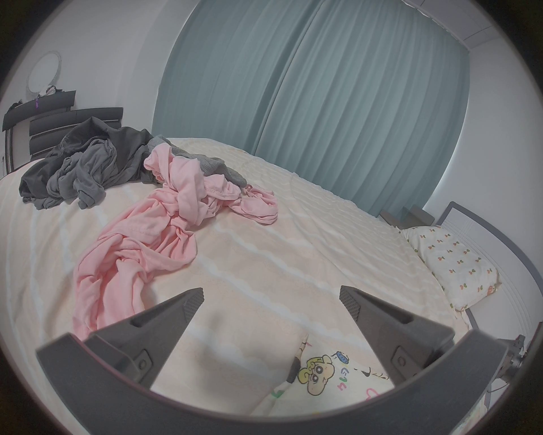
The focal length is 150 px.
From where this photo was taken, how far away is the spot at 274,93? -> Depth: 100.5 centimetres.
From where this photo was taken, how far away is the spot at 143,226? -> Depth: 14.3 centimetres.
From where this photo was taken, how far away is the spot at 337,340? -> Depth: 14.5 centimetres.
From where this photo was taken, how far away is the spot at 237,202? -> Depth: 32.0 centimetres.
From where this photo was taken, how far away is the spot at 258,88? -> Depth: 102.3 centimetres.
